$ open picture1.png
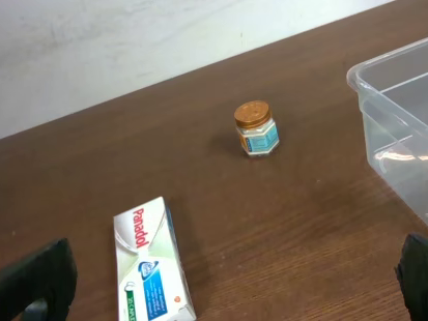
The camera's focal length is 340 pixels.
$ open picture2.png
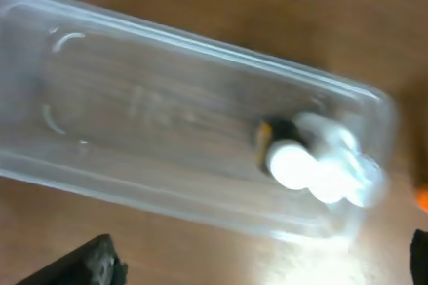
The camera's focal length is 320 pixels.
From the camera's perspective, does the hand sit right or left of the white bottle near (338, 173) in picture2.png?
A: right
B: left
B
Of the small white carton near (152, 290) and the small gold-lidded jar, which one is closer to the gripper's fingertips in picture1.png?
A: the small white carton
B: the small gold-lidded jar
A
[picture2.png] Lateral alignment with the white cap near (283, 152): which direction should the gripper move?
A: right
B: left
A
